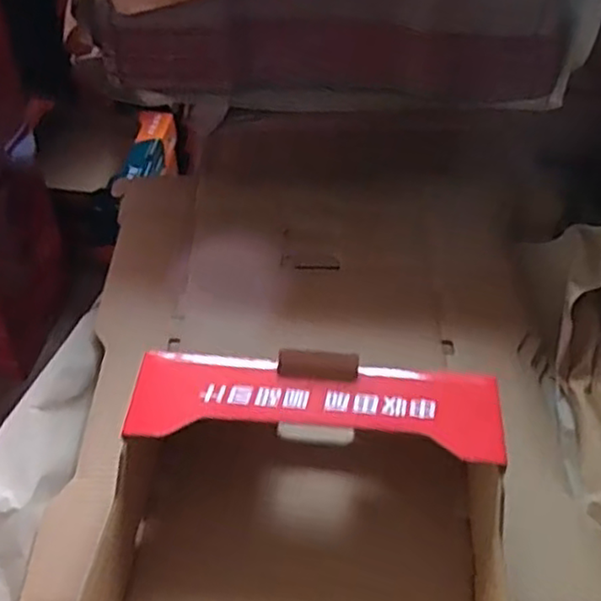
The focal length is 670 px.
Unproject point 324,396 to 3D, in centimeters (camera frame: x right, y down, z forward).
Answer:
(1.9, 7.8, 54.1)

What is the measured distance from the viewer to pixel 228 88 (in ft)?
2.831

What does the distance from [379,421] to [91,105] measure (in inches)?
59.87

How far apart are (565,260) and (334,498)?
37.4 cm

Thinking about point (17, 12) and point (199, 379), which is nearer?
point (199, 379)

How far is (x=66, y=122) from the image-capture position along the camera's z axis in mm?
1782

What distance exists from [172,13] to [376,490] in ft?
1.857

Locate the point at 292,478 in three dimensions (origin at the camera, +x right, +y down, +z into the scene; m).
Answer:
(-0.008, 0.161, 0.604)

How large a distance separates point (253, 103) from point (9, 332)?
2.999 feet

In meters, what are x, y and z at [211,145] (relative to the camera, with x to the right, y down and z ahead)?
(-0.132, -0.231, 1.006)

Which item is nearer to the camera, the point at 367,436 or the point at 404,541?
the point at 404,541

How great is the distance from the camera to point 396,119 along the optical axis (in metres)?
0.905

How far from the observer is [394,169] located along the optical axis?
35.56 inches

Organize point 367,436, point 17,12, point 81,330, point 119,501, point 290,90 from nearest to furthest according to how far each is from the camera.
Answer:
1. point 119,501
2. point 367,436
3. point 81,330
4. point 290,90
5. point 17,12

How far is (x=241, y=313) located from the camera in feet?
2.408

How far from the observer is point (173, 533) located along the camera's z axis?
558 mm

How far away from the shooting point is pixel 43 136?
177.2 cm

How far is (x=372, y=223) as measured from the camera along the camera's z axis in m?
0.867

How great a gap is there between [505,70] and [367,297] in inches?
12.58

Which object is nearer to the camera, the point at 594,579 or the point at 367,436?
the point at 594,579

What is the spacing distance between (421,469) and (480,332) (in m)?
0.185

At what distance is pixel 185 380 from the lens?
54.5 cm

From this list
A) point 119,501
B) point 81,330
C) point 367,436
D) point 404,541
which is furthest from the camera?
point 81,330
